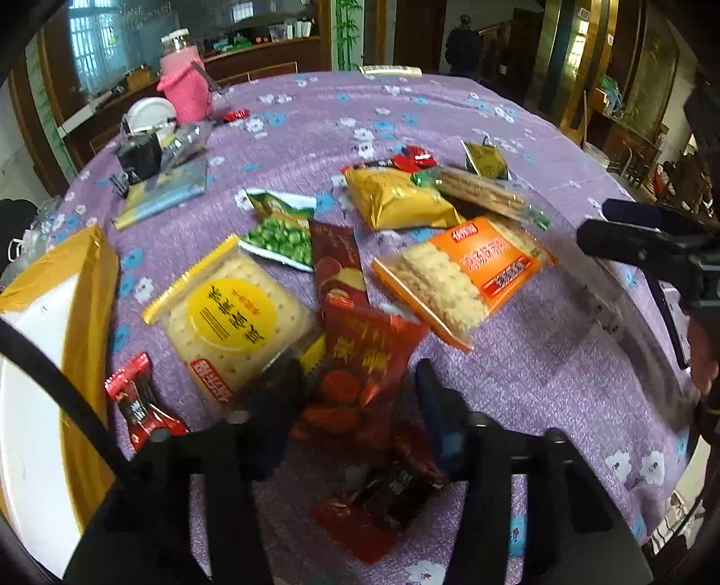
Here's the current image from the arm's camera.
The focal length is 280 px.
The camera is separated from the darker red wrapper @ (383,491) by 0.092 m.
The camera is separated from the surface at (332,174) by 0.223 m.
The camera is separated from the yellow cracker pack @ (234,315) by 0.131 m.
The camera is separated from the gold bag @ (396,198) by 0.160 m.
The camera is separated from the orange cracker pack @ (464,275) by 0.141 m.
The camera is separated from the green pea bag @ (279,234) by 0.155 m.
